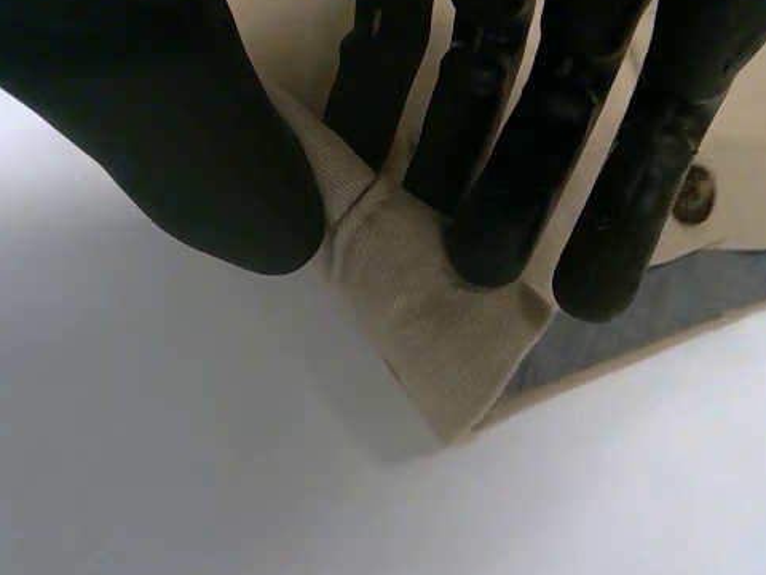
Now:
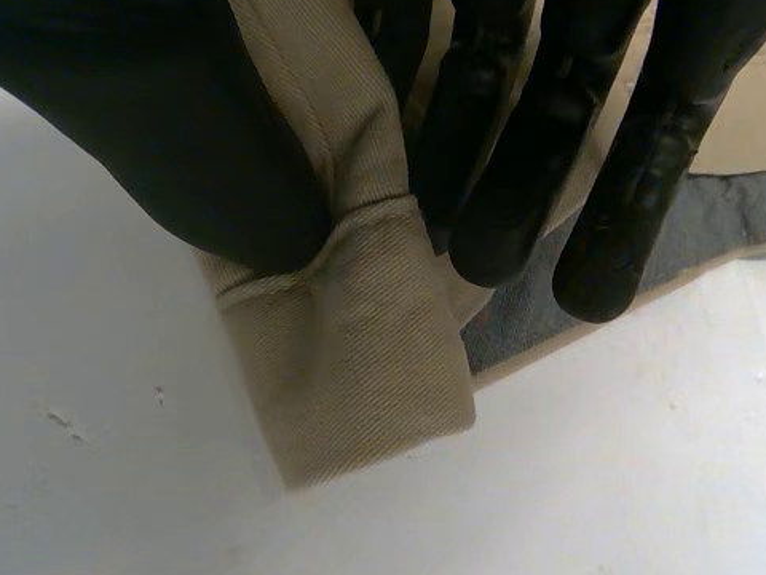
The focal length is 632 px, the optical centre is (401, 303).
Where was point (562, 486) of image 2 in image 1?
[627, 509]
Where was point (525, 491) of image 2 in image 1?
[594, 513]
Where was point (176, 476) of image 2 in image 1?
[299, 501]
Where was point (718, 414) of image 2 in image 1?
out of view
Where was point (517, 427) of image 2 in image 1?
[586, 457]
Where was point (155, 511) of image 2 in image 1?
[283, 530]
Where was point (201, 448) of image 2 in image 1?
[319, 476]
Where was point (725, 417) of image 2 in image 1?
out of view
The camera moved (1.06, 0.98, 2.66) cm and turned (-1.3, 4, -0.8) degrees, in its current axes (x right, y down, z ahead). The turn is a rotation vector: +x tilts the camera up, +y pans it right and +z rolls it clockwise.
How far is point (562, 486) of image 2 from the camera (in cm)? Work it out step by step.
In image 1: (627, 509)
Lens distortion: small
Corrected for the turn = (627, 509) rotated by (1.3, -4, 0.8) degrees = (574, 492)
Parallax in x = 574 − 562 = 12 px
Pixels from centre = 574 − 401 = 173 px
Depth = (focal length × move right − pixels from centre × move ahead) ÷ parallax = (632 × 1.06 − 173 × 2.66) ÷ 12 = (669.92 − 460.18) ÷ 12 = 209.74 ÷ 12 = 17.5 cm
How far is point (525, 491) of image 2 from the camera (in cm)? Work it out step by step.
In image 1: (594, 513)
Lens distortion: small
Corrected for the turn = (594, 513) rotated by (1.3, -4, 0.8) degrees = (543, 496)
Parallax in x = 543 − 525 = 18 px
Pixels from centre = 543 − 401 = 142 px
Depth = (focal length × move right − pixels from centre × move ahead) ÷ parallax = (632 × 1.06 − 142 × 2.66) ÷ 18 = (669.92 − 377.72) ÷ 18 = 292.2 ÷ 18 = 16.2 cm
